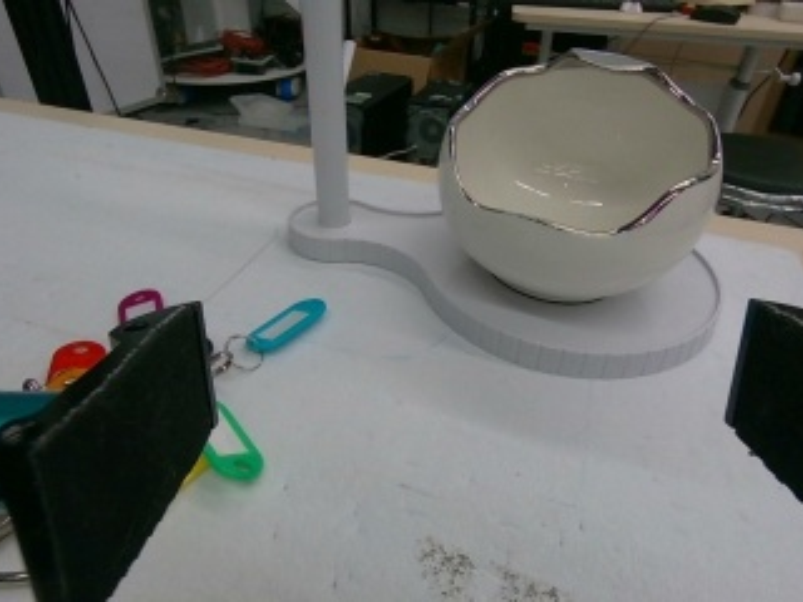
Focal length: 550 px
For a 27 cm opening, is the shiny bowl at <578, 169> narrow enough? yes
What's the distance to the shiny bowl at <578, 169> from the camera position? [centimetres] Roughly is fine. 31 cm
